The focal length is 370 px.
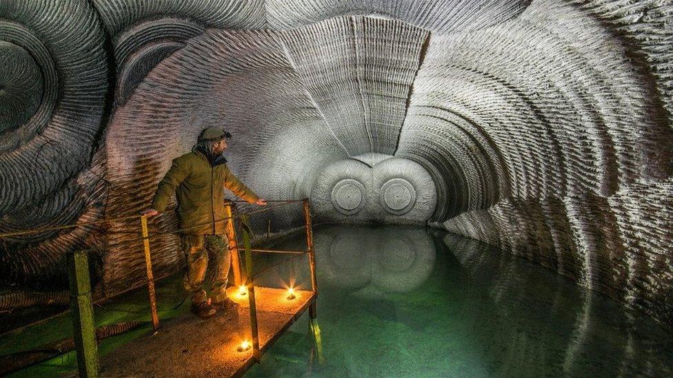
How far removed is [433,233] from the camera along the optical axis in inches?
392

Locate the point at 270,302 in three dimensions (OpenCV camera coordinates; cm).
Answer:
(-67, 116, 375)

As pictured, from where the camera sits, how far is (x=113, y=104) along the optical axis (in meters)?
3.65

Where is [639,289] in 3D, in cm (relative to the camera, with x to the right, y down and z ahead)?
(306, 102, 371)

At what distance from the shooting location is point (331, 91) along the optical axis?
4980 mm

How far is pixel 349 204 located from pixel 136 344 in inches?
343

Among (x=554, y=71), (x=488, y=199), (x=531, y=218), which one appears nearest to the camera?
(x=554, y=71)

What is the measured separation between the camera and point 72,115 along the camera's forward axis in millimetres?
3650

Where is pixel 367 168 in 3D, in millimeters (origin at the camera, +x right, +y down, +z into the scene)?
(942, -621, 11031)

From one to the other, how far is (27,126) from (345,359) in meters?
3.75

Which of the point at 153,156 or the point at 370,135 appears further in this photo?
the point at 370,135

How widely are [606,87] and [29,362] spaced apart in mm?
5260

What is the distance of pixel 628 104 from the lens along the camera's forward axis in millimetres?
2771

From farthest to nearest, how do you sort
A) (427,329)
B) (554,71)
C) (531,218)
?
(531,218), (427,329), (554,71)

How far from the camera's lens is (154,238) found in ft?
16.2

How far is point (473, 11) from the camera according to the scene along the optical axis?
2.71 m

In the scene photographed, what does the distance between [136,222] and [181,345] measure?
7.29 feet

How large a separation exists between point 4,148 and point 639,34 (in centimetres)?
523

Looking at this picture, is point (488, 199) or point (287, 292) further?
point (488, 199)

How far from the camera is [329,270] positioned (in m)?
6.24

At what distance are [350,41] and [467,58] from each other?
1.15 meters

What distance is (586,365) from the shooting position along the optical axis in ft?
9.91
